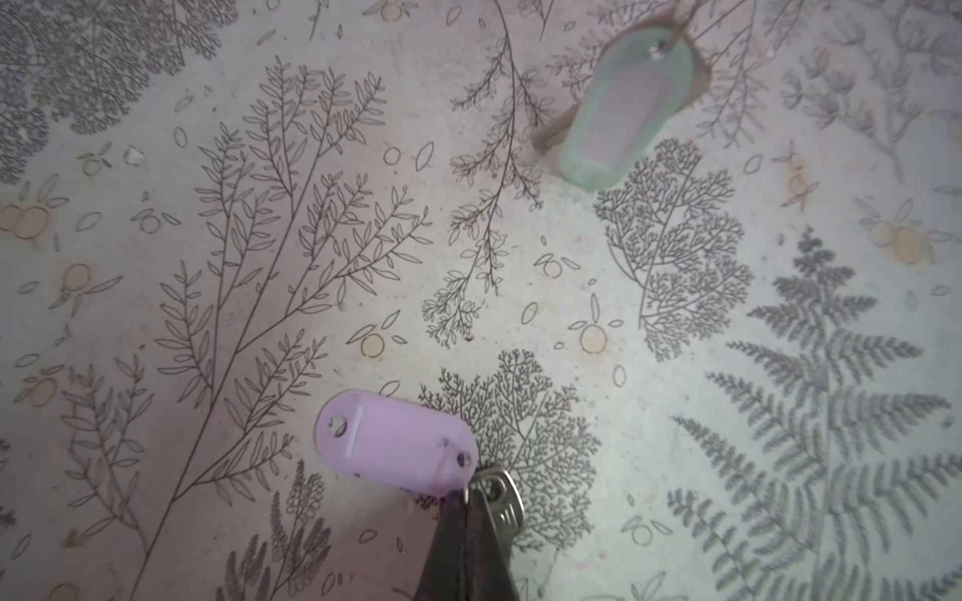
* **the lilac-tagged key near x=392, y=441 distance from lens:** 10 cm
* **the lilac-tagged key near x=392, y=441 actual length:** 5 cm
